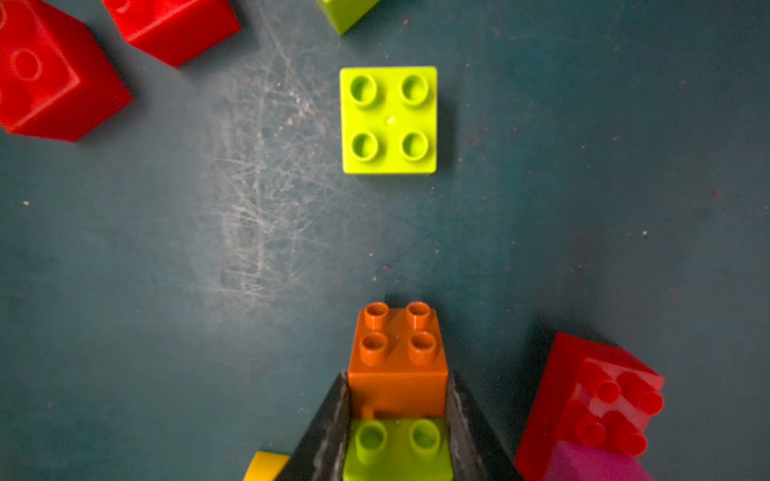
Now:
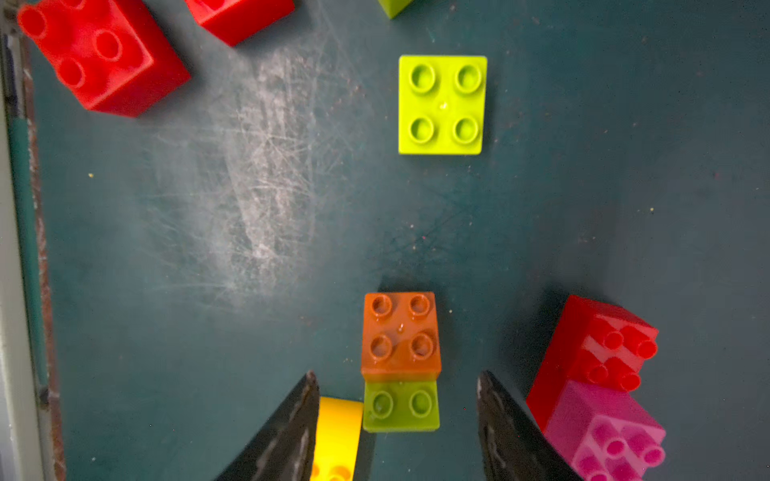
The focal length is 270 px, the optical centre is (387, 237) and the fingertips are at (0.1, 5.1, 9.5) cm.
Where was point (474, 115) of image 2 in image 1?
[424, 129]
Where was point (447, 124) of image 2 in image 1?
[394, 140]
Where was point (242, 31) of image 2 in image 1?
[183, 51]
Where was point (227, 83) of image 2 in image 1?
[171, 104]
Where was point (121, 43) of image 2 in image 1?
[40, 62]
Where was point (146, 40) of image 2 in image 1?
[74, 60]
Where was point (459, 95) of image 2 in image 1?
[407, 108]
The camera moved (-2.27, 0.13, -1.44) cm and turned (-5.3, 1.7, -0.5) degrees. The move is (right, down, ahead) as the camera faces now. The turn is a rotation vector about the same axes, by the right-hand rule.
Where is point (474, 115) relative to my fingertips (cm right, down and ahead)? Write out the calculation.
Same point in image 1: (424, 129)
Lens distortion: small
Without the rotation = (424, 129) rotated by (5.3, -1.7, 0.5) degrees = (418, 100)
Disparity in x = 418 − 474 = -56 px
Pixels from centre = 418 − 387 = 31 px
Depth = (focal length × move right − pixels from centre × move ahead) ÷ disparity = (270 × (-2.27) − 31 × (-1.44)) ÷ (-56) = (-612.9 − (-44.64)) ÷ (-56) = -568.26 ÷ (-56) = 10.1 cm
Right of the camera ≈ 3.2 cm
Down from the camera ≈ -4.2 cm
Offset = (right, down, depth) − fingertips = (3.2, -4.2, 10.1) − (0.1, 5.1, 9.5) = (3.1, -9.3, 0.6) cm
Between the fingers? no
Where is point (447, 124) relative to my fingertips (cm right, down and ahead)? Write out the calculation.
Same point in image 1: (394, 140)
Lens distortion: small
Without the rotation = (394, 140) rotated by (5.3, -1.7, 0.5) degrees = (387, 111)
Disparity in x = 387 − 447 = -60 px
Pixels from centre = 387 − 387 = 0 px
Depth = (focal length × move right − pixels from centre × move ahead) ÷ disparity = (270 × (-2.27) − 0 × (-1.44)) ÷ (-60) = (-612.9 − 0) ÷ (-60) = -612.9 ÷ (-60) = 10.2 cm
Right of the camera ≈ 2.2 cm
Down from the camera ≈ -3.9 cm
Offset = (right, down, depth) − fingertips = (2.2, -3.9, 10.2) − (0.1, 5.1, 9.5) = (2.1, -9.0, 0.7) cm
Between the fingers? no
